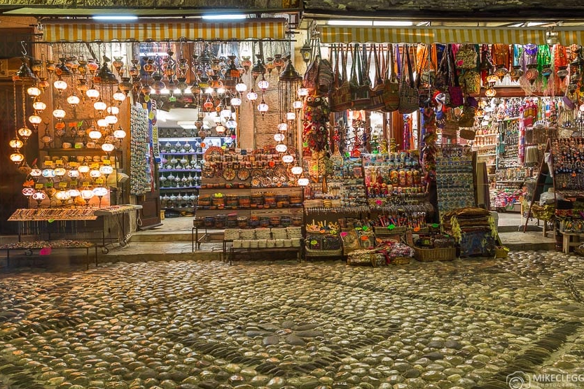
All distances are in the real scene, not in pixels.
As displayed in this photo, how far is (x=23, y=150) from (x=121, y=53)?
10.5ft

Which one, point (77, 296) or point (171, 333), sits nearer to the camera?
point (171, 333)

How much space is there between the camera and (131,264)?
763 centimetres

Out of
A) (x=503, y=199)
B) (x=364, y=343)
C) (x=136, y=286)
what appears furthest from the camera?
(x=503, y=199)

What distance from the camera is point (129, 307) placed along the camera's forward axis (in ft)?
16.5

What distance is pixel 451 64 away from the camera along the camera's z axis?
7519 millimetres

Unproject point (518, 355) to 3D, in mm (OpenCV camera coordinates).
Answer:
(1851, 1314, 3483)

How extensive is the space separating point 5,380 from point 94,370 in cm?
62

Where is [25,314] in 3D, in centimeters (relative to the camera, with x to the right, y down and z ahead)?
(-301, 136, 480)

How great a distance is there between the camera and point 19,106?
30.6 feet

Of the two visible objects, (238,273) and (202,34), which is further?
(238,273)

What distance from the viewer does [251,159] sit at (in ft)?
30.2

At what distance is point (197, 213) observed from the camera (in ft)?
28.2

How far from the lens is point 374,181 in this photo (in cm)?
904

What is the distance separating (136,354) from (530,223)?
10.1m

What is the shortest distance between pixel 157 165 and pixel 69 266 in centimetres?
583

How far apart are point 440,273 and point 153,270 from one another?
460 cm

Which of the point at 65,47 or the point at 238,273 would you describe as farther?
the point at 65,47

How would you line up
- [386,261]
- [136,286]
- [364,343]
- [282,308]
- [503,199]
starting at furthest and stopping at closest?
[503,199] → [386,261] → [136,286] → [282,308] → [364,343]

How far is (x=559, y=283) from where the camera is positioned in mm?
5697

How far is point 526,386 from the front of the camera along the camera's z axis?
2.97m

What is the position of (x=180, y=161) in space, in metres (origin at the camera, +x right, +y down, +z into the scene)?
(-3.97, -1.16, 15.11)

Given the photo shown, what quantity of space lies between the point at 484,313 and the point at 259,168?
563cm
